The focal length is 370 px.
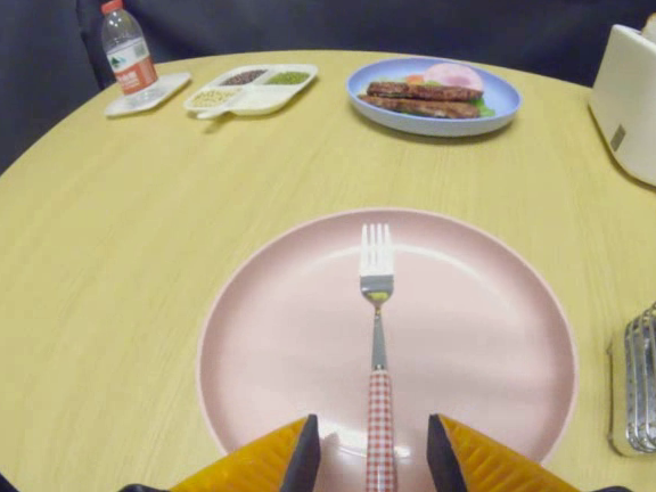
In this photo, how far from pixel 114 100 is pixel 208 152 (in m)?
0.349

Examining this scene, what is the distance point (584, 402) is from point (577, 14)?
72.7 cm

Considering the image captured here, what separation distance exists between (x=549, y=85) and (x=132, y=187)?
0.600 meters

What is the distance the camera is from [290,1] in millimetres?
576

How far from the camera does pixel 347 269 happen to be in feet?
0.759

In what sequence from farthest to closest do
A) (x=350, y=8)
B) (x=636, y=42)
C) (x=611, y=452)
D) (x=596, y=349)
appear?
(x=350, y=8)
(x=636, y=42)
(x=596, y=349)
(x=611, y=452)

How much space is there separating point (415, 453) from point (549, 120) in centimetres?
43.9

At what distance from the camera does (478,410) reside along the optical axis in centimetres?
15.8

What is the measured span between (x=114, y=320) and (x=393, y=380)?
0.644 feet

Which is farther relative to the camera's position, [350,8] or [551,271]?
[350,8]

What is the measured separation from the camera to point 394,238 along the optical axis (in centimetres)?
23.9

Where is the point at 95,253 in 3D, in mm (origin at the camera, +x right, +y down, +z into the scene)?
(-209, 4, 276)

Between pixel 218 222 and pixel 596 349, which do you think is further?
pixel 218 222

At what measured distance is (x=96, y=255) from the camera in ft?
0.897

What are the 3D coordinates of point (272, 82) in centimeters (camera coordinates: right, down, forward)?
(-8.1, -24.4, 43.4)

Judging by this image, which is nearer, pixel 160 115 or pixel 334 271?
pixel 334 271

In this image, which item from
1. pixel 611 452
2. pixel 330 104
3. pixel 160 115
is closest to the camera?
pixel 611 452

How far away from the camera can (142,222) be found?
0.970 ft

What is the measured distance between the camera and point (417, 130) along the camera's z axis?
0.329 m

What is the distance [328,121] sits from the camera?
385 mm

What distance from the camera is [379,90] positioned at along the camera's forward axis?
0.363m

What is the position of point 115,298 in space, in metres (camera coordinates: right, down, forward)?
(-0.162, 0.042, 0.239)

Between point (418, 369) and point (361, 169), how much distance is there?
0.207 metres
